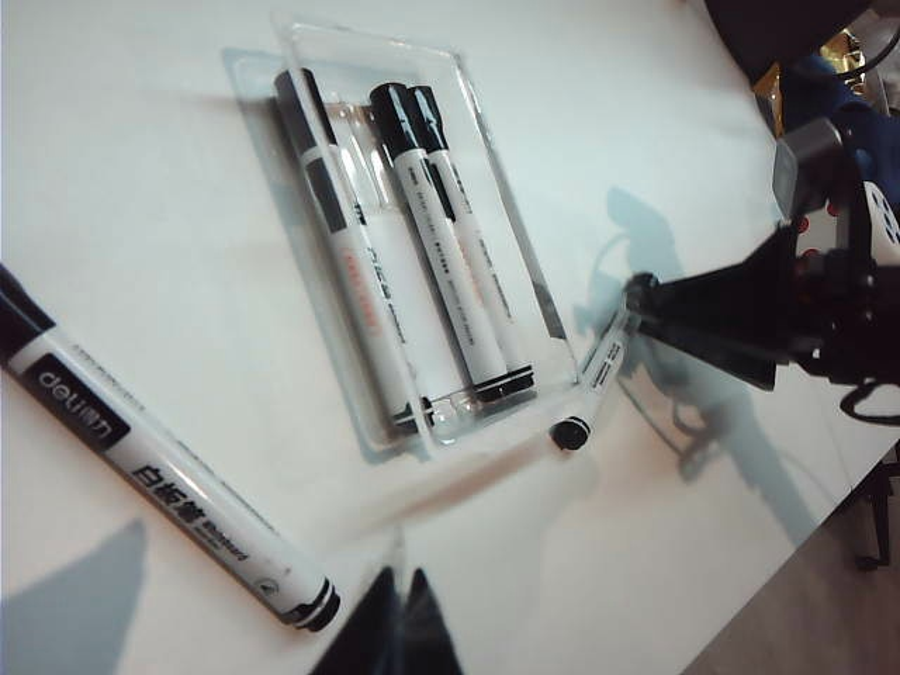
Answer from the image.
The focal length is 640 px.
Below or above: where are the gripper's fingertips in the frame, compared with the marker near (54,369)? Below.
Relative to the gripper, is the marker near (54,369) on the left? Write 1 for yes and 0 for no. 1
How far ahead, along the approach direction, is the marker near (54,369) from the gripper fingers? Around 7.2 cm.
